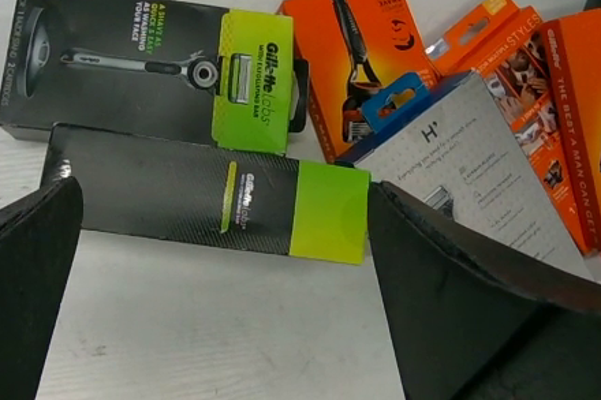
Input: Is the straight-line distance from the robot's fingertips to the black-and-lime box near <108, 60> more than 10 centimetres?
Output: Yes.
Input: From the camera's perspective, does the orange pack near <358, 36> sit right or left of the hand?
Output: Right.
